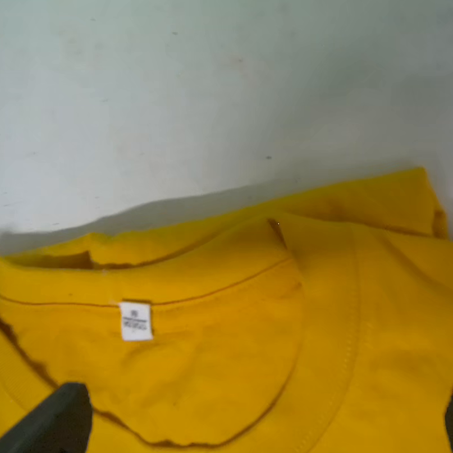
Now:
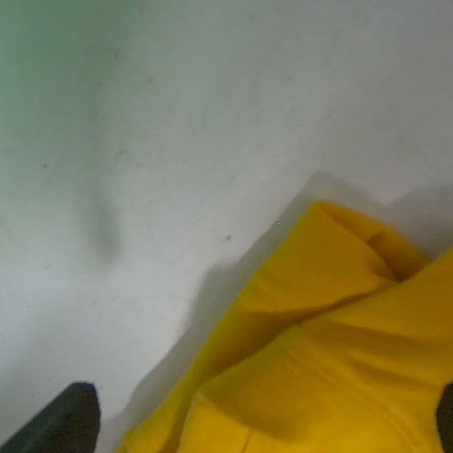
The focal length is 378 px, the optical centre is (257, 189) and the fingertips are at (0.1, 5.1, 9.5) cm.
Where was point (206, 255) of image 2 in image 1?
[243, 162]
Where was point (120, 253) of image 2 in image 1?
[178, 125]
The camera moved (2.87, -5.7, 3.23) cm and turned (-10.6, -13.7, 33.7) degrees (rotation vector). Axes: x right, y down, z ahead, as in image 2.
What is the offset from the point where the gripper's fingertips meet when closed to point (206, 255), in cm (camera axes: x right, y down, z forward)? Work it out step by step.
Same point in image 1: (243, 162)
Lens distortion: small
Without the rotation = (243, 162) rotated by (10.6, 13.7, -33.7) degrees = (296, 79)
Parallax in y = 79 − 255 = -176 px
Pixels from centre = 79 − 189 = -110 px
Depth = (focal length × move down − pixels from centre × move ahead) / parallax = (378 × (-5.7) − (-110) × 3.23) / (-176) = (-2154.6 − (-355.3)) / (-176) = -1799.3 / (-176) = 10.2 cm
Right of the camera = (x − centre x) × depth / focal length = (206 − 257) × 10.2 / 378 = -1.4 cm
Down from the camera = (y − centre y) × depth / focal length = (255 − 189) × 10.2 / 378 = 1.8 cm
Offset = (right, down, depth) − fingertips = (-1.4, 1.8, 10.2) − (0.1, 5.1, 9.5) = (-1.5, -3.3, 0.7) cm
Between the fingers? no
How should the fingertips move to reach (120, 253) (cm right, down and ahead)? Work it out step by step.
Same point in image 1: (178, 125)
Lens distortion: small
Without the rotation = (178, 125) rotated by (10.6, 13.7, -33.7) degrees = (221, 87)
Parallax in y = 87 − 253 = -166 px
Pixels from centre = 87 − 189 = -102 px
Depth = (focal length × move down − pixels from centre × move ahead) / parallax = (378 × (-5.7) − (-102) × 3.23) / (-166) = (-2154.6 − (-329.46)) / (-166) = -1825.14 / (-166) = 11.0 cm
Right of the camera ≈ -4.0 cm
Down from the camera ≈ 1.7 cm
Offset = (right, down, depth) − fingertips = (-4.0, 1.7, 11.0) − (0.1, 5.1, 9.5) = (-4.1, -3.4, 1.5) cm
Between the fingers? no
